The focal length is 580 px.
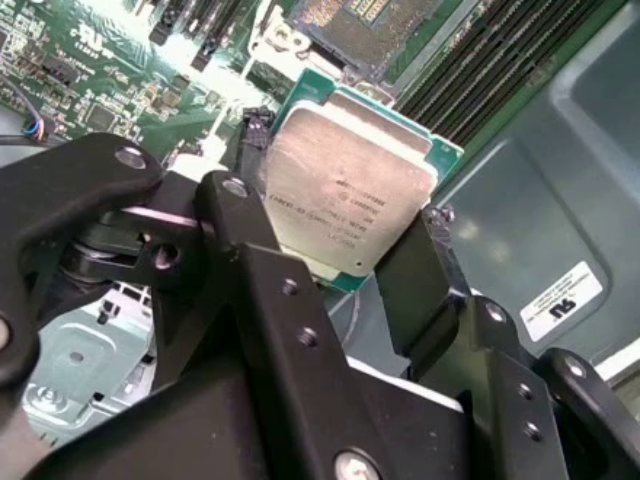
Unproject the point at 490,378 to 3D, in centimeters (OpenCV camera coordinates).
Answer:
(2.8, 2.3, 9.8)

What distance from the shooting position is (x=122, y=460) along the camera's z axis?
0.195 ft

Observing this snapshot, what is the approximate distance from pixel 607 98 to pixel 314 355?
213 millimetres

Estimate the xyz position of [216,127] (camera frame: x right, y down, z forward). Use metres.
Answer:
(-0.051, -0.055, 0.280)

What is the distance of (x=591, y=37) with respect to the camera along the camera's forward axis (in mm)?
259

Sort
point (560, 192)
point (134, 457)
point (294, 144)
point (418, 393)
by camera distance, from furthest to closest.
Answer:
point (560, 192) → point (294, 144) → point (418, 393) → point (134, 457)

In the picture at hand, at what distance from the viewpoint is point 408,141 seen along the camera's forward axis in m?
0.15

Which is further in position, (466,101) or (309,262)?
(466,101)

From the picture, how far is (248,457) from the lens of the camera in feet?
0.22

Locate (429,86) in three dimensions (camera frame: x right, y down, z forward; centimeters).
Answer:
(5.1, -7.2, 26.9)

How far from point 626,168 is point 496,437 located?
0.526 ft

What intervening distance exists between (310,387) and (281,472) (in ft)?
0.04

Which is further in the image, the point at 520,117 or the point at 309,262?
the point at 520,117

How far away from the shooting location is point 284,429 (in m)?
0.07

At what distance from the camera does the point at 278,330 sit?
0.257 feet

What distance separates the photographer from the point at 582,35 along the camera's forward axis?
0.842 ft

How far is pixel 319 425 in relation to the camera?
6.7 centimetres

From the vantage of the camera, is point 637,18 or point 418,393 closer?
point 418,393

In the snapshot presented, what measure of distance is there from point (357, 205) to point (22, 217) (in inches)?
3.45

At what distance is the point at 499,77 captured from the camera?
0.27 metres

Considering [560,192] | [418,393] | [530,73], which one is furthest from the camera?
[530,73]

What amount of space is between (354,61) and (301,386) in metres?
0.21

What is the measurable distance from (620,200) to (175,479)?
0.19m
